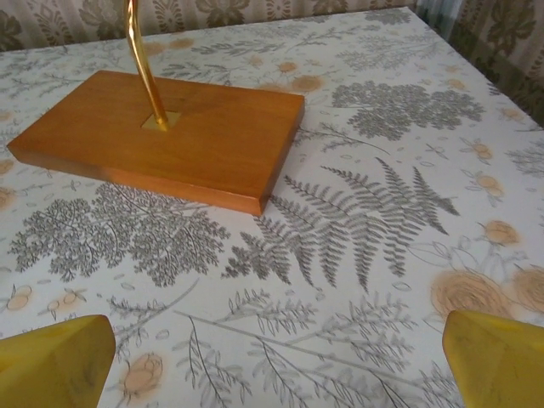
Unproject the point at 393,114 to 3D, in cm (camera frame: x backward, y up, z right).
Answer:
(-29.1, 7.9, 10.4)

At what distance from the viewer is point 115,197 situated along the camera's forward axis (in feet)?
0.790

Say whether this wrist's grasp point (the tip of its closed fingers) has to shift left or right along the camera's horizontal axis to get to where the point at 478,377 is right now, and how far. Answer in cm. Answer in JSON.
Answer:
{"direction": "right", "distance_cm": 4.8}

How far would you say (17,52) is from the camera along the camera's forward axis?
1.320 feet

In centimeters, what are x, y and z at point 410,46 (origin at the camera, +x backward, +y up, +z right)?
(-37.1, 17.8, 15.4)

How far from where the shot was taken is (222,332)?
17.5 centimetres

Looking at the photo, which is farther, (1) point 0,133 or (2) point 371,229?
(1) point 0,133

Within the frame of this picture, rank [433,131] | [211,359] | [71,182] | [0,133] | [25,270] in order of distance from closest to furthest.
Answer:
[211,359], [25,270], [71,182], [433,131], [0,133]

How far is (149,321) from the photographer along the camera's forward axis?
181 millimetres

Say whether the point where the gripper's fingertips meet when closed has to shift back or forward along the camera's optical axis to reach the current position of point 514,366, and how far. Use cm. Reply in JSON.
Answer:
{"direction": "back", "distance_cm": 2.6}

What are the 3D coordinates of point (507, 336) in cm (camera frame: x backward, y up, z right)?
(-7.3, -2.9, 5.1)

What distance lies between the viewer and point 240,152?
0.240m

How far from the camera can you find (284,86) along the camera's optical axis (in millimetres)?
327

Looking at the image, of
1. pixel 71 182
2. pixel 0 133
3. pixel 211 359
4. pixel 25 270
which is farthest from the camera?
pixel 0 133

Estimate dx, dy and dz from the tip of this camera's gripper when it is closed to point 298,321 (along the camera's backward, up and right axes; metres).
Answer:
(-0.084, -0.027, 0.012)

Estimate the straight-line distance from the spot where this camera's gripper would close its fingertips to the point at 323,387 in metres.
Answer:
0.084

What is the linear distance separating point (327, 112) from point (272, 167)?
0.329 feet

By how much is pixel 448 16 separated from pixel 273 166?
15.35 inches

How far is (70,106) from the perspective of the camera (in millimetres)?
288

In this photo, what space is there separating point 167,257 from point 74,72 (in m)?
0.284

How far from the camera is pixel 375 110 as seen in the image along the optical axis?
29.5 centimetres

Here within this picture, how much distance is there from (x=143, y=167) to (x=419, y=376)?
210 mm

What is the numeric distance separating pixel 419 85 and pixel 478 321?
29.3 cm

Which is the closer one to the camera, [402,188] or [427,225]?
[427,225]

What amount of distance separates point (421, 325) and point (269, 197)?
121 mm

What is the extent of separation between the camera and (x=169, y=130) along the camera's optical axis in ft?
0.857
